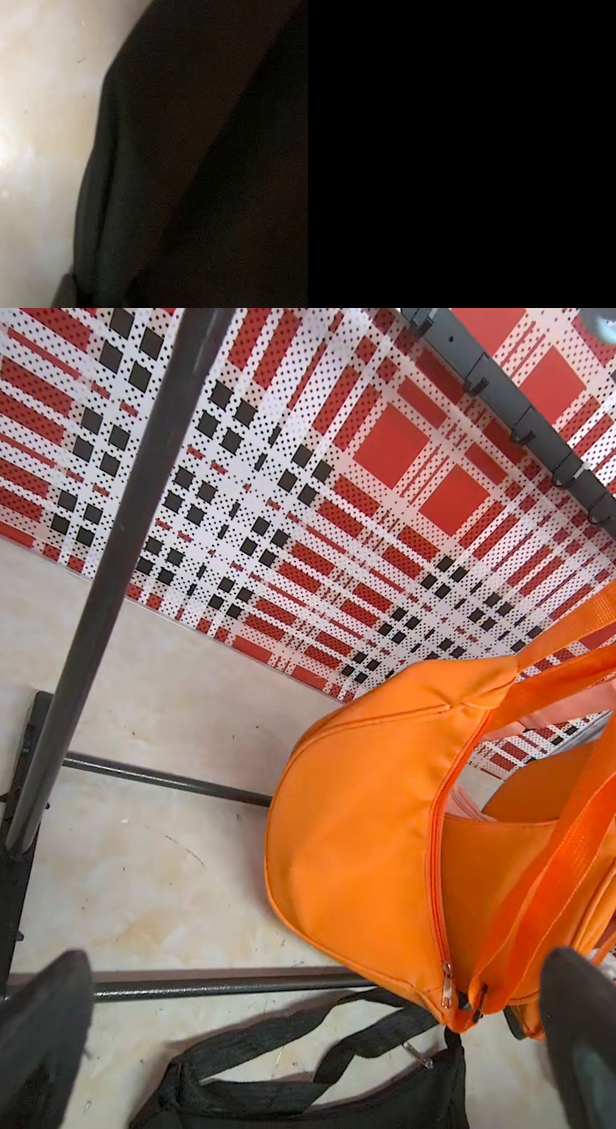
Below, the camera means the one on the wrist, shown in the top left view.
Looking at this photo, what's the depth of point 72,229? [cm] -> 9.5
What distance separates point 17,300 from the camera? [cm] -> 9.6
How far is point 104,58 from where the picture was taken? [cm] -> 8.6
